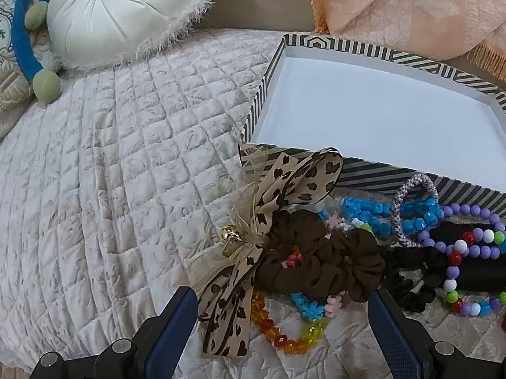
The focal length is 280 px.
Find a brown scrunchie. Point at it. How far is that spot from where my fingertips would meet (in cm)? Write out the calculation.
Where the fingertips would meet: pixel (281, 298), depth ≈ 13.1 cm
Brown scrunchie: pixel (348, 262), depth ≈ 15.3 cm
Forward = object depth − fingertip depth = 15.3 − 13.1 = 2.2 cm
Right of the fingertips ≈ 3.8 cm
Down from the fingertips ≈ -1.4 cm
Distance = √(forward² + right² + down²) = √(2.2² + 3.8² + (-1.4)²) = 4.6 cm
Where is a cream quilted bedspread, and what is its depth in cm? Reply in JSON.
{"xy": [95, 210], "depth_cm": 20.4}
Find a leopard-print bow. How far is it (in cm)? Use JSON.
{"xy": [303, 182], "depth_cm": 15.9}
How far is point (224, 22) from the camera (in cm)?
43.8
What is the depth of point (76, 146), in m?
0.251
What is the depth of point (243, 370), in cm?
14.9
